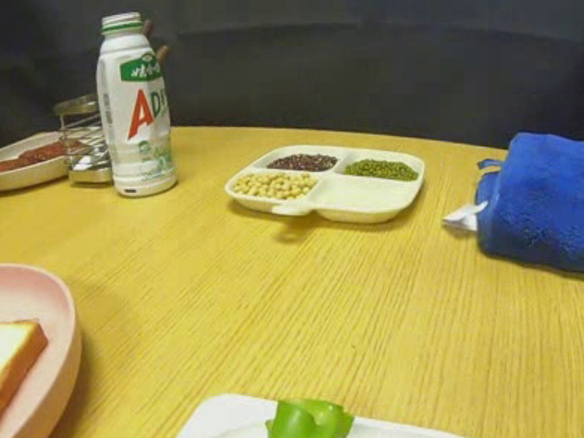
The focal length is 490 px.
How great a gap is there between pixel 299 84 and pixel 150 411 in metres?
0.605

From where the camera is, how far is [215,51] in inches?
27.99

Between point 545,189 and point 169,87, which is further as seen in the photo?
point 169,87

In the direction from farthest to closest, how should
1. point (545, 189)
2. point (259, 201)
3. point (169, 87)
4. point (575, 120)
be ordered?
1. point (169, 87)
2. point (575, 120)
3. point (259, 201)
4. point (545, 189)

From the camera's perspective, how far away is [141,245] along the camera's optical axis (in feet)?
1.165

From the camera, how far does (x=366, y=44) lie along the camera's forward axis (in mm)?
646

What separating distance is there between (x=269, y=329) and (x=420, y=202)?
0.213 meters

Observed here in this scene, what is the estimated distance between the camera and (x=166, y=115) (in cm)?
44.9

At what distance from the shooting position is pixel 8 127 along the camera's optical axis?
888 mm

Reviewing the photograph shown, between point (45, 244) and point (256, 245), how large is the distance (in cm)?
18.3

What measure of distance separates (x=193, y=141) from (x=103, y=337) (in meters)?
0.432

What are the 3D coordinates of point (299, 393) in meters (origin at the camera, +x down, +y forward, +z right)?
(0.088, 0.203, 0.003)

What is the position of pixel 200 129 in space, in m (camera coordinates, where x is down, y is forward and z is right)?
(-0.153, 0.694, -0.129)

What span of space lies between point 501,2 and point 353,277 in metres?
0.526

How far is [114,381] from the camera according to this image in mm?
213

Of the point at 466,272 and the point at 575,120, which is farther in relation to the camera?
the point at 575,120

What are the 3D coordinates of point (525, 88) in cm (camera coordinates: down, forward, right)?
(-21.9, 59.7, 31.1)

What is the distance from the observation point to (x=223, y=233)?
365 mm

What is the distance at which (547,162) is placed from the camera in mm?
315

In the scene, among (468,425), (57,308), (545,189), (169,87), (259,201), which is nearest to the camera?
(468,425)

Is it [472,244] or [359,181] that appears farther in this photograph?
[359,181]

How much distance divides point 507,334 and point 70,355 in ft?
0.722

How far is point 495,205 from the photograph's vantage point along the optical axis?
0.304 metres
